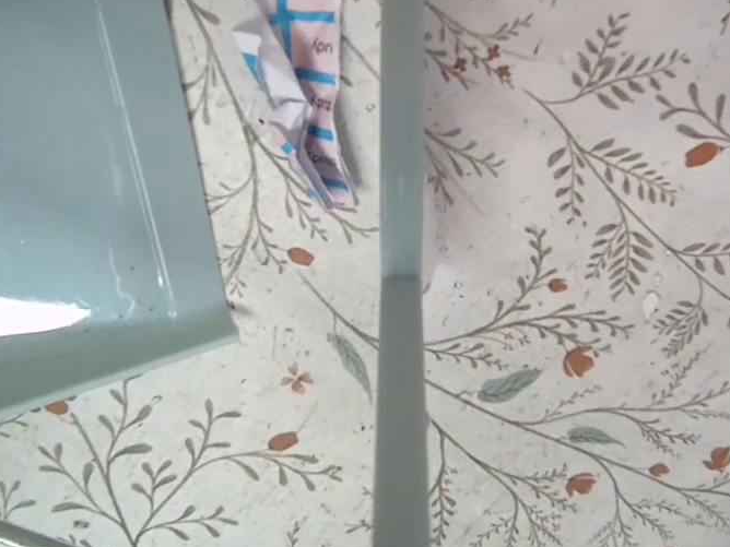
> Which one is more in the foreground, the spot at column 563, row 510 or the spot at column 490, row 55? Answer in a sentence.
Weighing the spot at column 563, row 510 against the spot at column 490, row 55 for camera distance, the nearer is the spot at column 490, row 55.
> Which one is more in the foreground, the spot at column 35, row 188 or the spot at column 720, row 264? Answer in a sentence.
Weighing the spot at column 35, row 188 against the spot at column 720, row 264 for camera distance, the nearer is the spot at column 35, row 188.
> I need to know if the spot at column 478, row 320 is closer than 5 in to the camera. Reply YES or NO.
NO
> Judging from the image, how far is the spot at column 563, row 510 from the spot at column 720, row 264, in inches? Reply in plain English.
Straight-line distance, the spot at column 563, row 510 to the spot at column 720, row 264: 4.4 in.
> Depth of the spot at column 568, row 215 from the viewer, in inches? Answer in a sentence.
The spot at column 568, row 215 has a depth from the camera of 9.2 in.
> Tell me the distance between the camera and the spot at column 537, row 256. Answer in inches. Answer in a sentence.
The camera is separated from the spot at column 537, row 256 by 9.4 in.
